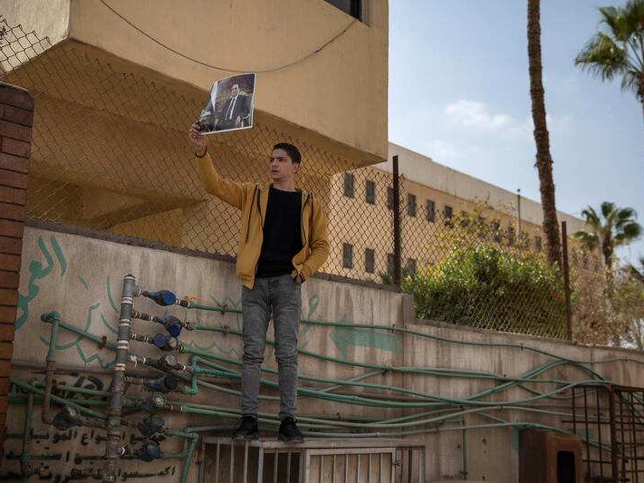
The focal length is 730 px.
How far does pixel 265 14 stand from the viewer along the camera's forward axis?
764cm

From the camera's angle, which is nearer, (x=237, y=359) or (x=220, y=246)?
(x=237, y=359)

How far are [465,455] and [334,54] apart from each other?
14.8 feet

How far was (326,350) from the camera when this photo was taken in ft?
19.3

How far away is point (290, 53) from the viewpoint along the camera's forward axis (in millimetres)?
7837

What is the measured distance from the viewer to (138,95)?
739 cm

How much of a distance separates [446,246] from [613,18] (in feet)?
30.9

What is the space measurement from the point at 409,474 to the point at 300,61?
4.48m

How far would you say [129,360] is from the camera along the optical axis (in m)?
4.40

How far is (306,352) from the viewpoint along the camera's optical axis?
18.6 feet

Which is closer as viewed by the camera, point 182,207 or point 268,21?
point 268,21

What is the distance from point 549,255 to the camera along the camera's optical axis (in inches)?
507

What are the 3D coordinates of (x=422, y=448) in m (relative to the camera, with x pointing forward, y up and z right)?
(5.62, -1.59, 0.77)

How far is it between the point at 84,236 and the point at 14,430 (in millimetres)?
1216

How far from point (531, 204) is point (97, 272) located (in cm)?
3166

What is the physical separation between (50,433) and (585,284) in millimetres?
14880

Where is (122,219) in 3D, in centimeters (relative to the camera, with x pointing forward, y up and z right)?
(970, 29, -262)

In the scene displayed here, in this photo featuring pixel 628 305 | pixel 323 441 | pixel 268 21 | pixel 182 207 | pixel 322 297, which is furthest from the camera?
pixel 628 305

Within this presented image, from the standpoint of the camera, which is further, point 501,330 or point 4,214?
point 501,330

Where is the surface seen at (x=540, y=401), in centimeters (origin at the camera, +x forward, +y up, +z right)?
(772, -170, 232)

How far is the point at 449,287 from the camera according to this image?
34.1ft

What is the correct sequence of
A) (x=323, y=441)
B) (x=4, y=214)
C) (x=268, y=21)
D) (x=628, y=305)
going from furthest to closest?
(x=628, y=305) → (x=268, y=21) → (x=323, y=441) → (x=4, y=214)

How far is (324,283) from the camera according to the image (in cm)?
597
